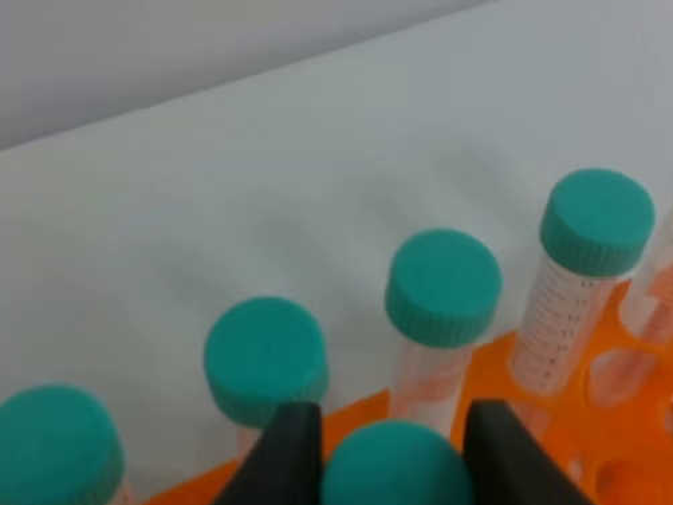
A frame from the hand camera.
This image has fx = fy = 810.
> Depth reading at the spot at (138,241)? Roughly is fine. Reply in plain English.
About 11 inches.
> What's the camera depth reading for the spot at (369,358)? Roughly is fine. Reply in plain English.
About 10 inches from the camera.
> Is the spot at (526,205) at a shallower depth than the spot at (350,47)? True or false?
true
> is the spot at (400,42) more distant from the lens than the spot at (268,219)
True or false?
true
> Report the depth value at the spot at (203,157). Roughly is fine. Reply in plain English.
Around 12 inches.
